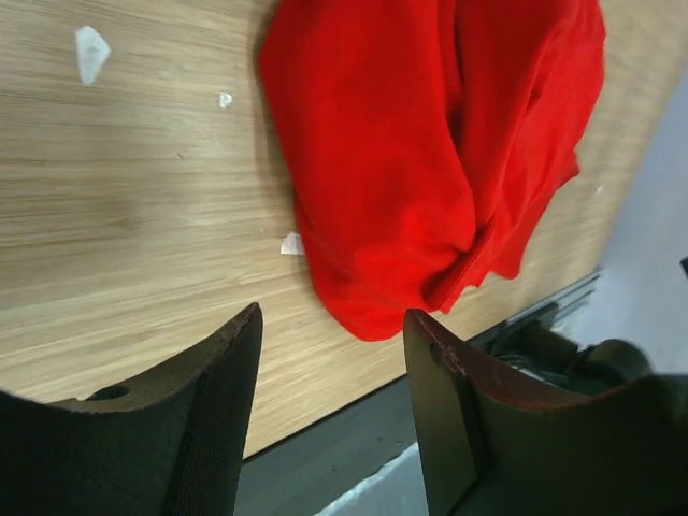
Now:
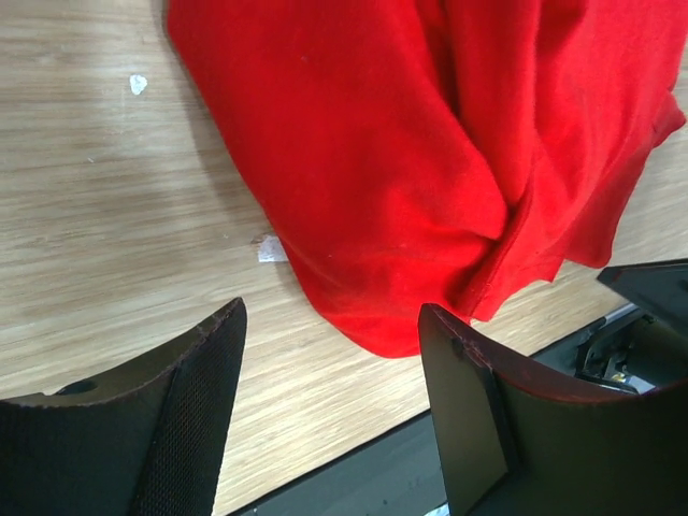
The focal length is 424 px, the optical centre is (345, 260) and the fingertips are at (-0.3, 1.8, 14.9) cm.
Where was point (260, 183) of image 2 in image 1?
[311, 192]
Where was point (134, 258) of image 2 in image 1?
[192, 242]
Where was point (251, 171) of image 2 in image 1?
[304, 182]
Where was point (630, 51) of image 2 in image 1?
[557, 120]
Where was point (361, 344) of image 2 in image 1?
[348, 329]
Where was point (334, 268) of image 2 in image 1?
[352, 263]
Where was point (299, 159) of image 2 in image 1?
[344, 176]
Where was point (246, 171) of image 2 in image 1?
[300, 181]
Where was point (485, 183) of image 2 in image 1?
[469, 210]
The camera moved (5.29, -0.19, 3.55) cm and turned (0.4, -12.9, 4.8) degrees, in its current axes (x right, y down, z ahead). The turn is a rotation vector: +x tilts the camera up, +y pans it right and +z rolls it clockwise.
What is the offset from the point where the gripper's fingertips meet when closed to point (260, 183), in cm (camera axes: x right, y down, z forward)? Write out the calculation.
Same point in image 1: (311, 192)
Lens distortion: small
Without the rotation = (311, 192) rotated by (-0.4, 12.9, -4.8) degrees = (401, 194)
Disparity in x = 401 - 260 = 141 px
Pixels from centre = 401 - 345 = 56 px
Depth = (focal length * move right - pixels from centre * move ahead) / disparity = (424 * 5.29 - 56 * 3.55) / 141 = (2242.96 - 198.8) / 141 = 2044.16 / 141 = 14.5 cm
Right of the camera = (x - centre x) * depth / focal length = (260 - 345) * 14.5 / 424 = -2.9 cm
Down from the camera = (y - centre y) * depth / focal length = (183 - 260) * 14.5 / 424 = -2.6 cm
From the fingertips = (right, down, depth) - fingertips = (-2.9, -2.6, 14.5) - (-0.3, 1.8, 14.9) = (-2.6, -4.4, -0.4) cm
Would closing now pinch that exact spot? no
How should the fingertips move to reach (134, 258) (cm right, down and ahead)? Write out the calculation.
Same point in image 1: (192, 242)
Lens distortion: small
Without the rotation = (192, 242) rotated by (-0.4, 12.9, -4.8) degrees = (293, 254)
Disparity in x = 293 - 134 = 159 px
Pixels from centre = 293 - 345 = -52 px
Depth = (focal length * move right - pixels from centre * move ahead) / disparity = (424 * 5.29 - (-52) * 3.55) / 159 = (2242.96 - (-184.6)) / 159 = 2427.56 / 159 = 15.3 cm
Right of the camera = (x - centre x) * depth / focal length = (134 - 345) * 15.3 / 424 = -7.6 cm
Down from the camera = (y - centre y) * depth / focal length = (258 - 260) * 15.3 / 424 = -0.1 cm
From the fingertips = (right, down, depth) - fingertips = (-7.6, -0.1, 15.3) - (-0.3, 1.8, 14.9) = (-7.3, -1.9, 0.4) cm
Would closing now pinch that exact spot? no
